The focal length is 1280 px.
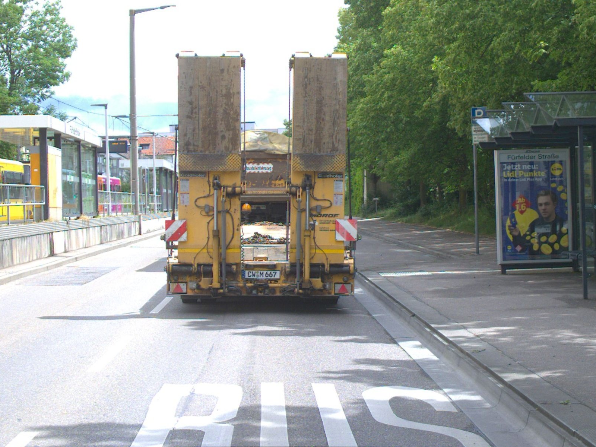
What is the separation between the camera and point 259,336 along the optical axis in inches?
570

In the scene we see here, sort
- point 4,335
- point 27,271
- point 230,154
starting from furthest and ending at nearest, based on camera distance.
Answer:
1. point 27,271
2. point 230,154
3. point 4,335

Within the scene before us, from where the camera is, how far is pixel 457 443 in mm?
8233

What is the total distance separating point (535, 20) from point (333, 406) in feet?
36.4

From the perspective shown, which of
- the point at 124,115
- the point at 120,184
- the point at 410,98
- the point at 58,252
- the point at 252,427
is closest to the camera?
the point at 252,427

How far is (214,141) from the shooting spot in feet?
53.8

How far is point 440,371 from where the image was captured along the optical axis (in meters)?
11.8

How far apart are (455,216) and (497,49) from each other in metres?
39.5

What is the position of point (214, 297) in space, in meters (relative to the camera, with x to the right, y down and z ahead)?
(-1.10, 0.97, 16.74)

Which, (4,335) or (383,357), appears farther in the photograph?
(4,335)

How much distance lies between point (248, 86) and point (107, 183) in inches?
1012

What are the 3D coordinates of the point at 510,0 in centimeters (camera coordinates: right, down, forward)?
(319, -333, 1923)

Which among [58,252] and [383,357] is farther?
[58,252]

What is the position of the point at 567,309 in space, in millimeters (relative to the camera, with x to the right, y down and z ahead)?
(3280, 1037, 15605)

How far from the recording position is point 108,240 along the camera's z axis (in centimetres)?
4043

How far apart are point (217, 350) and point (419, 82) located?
77.6 ft

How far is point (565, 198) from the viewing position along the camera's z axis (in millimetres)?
22384

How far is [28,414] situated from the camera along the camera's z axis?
9.10 metres

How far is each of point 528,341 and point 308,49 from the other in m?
5.83

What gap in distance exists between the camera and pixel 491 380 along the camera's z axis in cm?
1030

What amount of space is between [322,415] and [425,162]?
125ft

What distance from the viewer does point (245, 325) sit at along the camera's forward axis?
52.2ft

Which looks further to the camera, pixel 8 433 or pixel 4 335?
pixel 4 335
